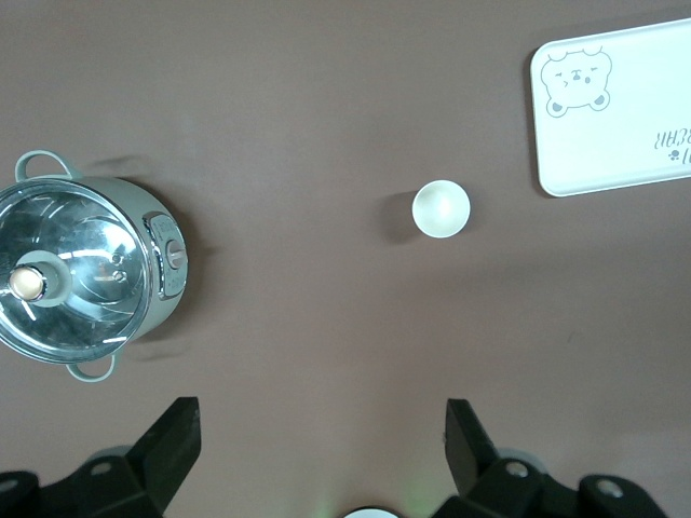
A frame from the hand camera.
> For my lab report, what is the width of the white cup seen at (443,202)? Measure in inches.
3.2
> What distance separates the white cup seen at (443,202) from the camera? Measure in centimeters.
60.5
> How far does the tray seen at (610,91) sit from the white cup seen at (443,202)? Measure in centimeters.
29.9
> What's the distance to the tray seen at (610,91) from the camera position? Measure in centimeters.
61.0
